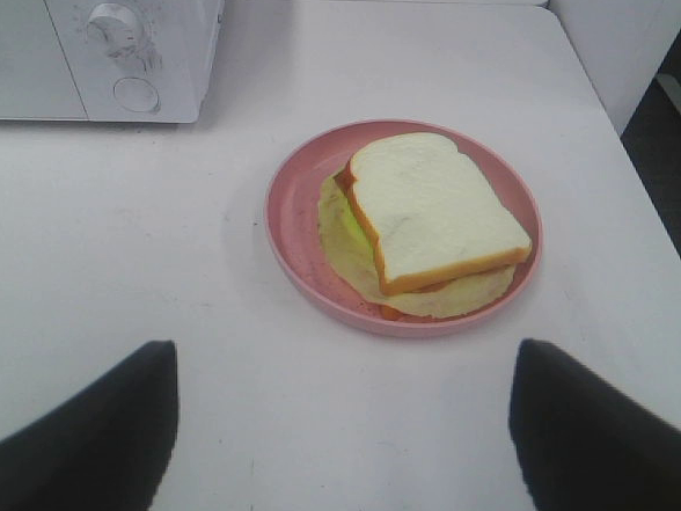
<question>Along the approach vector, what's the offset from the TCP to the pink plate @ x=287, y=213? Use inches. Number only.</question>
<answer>13.3</answer>
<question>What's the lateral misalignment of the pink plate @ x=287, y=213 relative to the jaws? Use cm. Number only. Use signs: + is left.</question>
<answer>4.1</answer>
